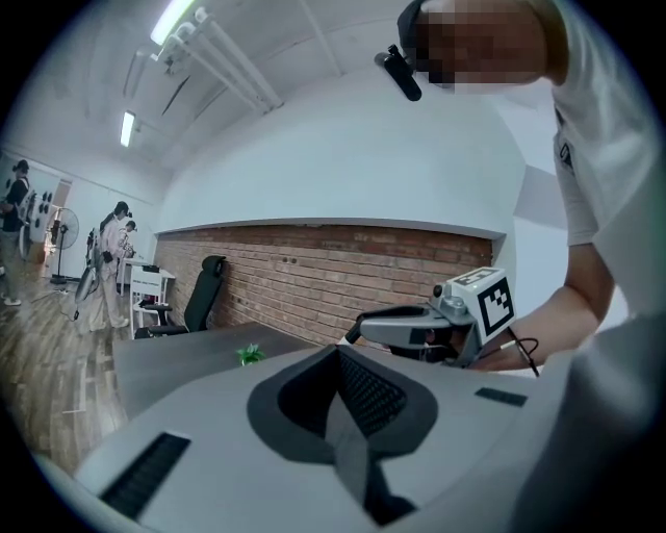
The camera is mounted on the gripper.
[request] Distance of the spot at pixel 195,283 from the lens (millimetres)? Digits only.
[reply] 1398
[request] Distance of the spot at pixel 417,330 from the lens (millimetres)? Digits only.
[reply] 157
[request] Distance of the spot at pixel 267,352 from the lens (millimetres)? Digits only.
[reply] 639
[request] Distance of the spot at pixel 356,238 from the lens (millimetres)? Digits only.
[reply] 825
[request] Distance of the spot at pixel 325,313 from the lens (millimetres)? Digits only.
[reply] 835
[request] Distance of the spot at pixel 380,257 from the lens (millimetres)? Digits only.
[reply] 769
